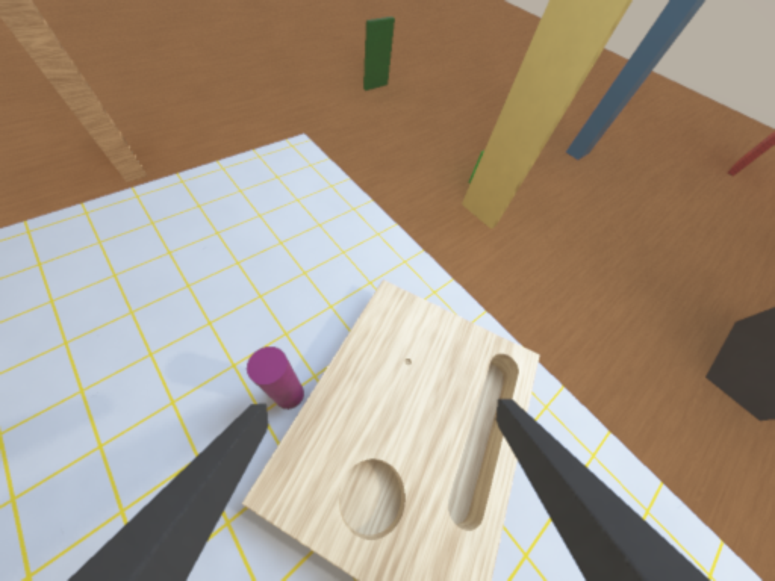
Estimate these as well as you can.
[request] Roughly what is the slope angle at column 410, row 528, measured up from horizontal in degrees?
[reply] About 0°
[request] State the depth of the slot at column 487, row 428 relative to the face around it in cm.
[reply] About 2.2 centimetres
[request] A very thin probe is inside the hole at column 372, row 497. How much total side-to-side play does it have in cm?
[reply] About 3.4 centimetres
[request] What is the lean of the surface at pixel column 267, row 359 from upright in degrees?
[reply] About 90°
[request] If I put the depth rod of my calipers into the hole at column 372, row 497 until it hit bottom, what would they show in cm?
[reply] About 1.4 centimetres
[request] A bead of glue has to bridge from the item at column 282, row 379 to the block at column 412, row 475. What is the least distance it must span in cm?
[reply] About 0.8 centimetres
